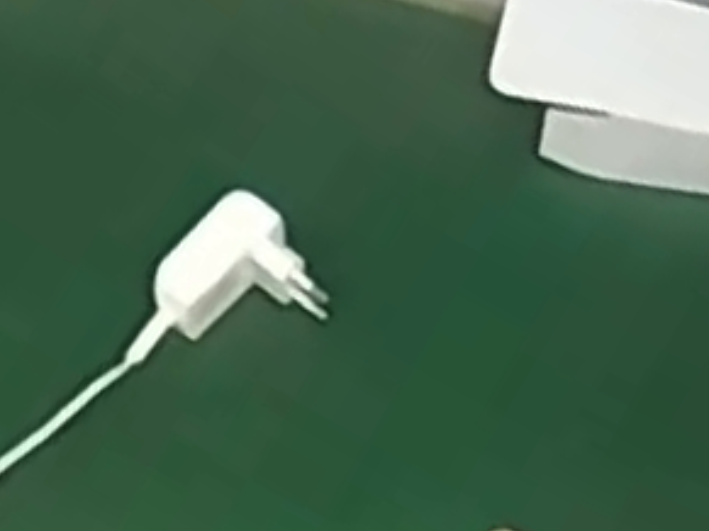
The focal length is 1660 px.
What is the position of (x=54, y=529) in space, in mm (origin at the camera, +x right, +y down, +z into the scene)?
(-148, 130, 820)

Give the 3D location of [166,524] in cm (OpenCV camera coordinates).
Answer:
(-9.4, 13.0, 83.1)

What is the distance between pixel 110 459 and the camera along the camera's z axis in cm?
82.7

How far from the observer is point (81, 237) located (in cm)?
81.0

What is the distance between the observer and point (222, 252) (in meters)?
0.699

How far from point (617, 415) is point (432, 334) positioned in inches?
3.96

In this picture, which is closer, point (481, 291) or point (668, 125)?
point (668, 125)

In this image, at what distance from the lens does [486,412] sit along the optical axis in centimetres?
82.6

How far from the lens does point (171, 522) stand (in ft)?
2.728

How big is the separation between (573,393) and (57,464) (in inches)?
10.10

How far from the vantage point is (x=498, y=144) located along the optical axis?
819mm

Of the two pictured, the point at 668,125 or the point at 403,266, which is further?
the point at 403,266

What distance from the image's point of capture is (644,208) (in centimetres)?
81.3

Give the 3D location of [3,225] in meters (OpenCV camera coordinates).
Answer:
(-0.166, -0.019, 0.798)

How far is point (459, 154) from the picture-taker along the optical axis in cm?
82.1

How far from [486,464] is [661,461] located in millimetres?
88

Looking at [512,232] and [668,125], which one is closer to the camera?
[668,125]

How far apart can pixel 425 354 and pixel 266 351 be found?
3.13 inches

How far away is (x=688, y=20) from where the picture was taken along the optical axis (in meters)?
0.746
